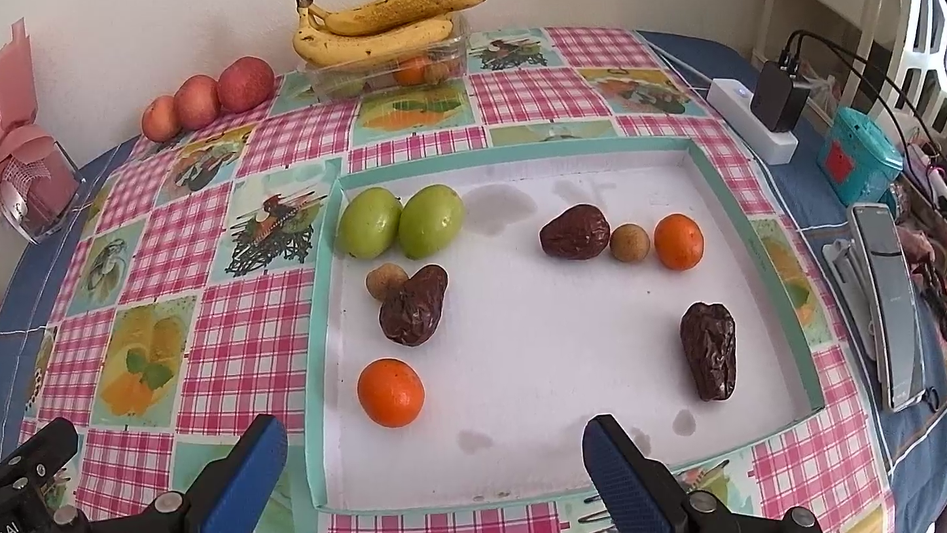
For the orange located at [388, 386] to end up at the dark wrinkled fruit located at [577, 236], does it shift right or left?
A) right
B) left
A
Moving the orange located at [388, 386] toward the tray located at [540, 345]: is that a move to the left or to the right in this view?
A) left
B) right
B
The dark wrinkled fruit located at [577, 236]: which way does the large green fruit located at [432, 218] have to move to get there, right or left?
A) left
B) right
B
